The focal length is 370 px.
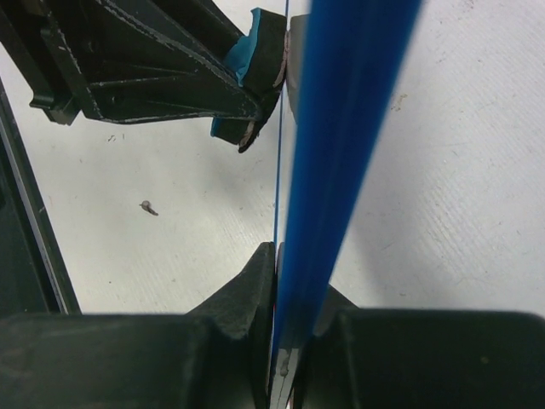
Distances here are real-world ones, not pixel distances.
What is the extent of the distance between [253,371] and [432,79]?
27.4 centimetres

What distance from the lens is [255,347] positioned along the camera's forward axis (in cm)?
7.7

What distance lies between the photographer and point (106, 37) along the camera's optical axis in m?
0.158

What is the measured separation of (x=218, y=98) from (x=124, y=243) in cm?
23.2

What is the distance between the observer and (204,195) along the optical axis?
1.102ft

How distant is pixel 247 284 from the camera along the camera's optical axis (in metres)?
0.099

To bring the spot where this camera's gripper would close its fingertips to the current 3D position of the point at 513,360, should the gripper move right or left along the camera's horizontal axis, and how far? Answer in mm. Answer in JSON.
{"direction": "right", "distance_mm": 18}

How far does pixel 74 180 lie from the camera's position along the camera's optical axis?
398mm

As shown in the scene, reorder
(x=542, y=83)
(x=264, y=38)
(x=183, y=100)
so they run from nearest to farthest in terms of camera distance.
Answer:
(x=264, y=38)
(x=183, y=100)
(x=542, y=83)

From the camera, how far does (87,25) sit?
0.154 m

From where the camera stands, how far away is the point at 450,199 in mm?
261

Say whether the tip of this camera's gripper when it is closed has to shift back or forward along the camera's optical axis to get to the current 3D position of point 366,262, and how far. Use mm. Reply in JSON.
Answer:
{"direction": "forward", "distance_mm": 126}

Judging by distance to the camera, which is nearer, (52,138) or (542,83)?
(542,83)

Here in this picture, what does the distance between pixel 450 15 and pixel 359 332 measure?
32.3cm

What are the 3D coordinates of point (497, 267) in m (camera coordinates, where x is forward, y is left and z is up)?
(0.243, -0.153, -0.043)

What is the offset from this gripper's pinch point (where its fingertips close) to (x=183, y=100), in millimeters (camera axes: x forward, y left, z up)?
(35, 47, 69)

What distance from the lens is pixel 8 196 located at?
16.69 inches

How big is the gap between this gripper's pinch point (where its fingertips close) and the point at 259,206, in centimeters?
16.7

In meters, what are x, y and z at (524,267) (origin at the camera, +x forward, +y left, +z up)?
(0.237, -0.168, -0.042)

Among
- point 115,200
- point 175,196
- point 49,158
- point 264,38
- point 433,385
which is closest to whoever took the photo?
point 433,385

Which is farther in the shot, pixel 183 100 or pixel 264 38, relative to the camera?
pixel 183 100

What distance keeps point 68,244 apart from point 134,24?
306 mm

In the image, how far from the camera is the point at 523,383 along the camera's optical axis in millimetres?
29

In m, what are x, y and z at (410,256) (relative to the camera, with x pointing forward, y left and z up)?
(0.265, -0.100, -0.037)

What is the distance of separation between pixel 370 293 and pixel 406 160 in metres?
0.104

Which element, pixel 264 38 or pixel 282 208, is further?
pixel 282 208

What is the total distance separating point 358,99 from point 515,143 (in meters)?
0.260
